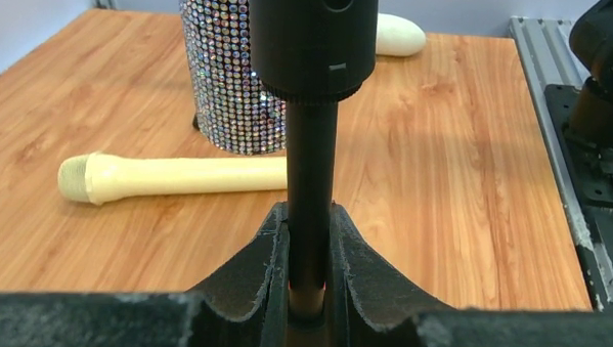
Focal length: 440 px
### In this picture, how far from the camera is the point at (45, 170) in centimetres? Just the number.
46

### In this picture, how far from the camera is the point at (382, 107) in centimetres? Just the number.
53

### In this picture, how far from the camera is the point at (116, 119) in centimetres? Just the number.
52

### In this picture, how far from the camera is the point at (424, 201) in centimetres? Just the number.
42

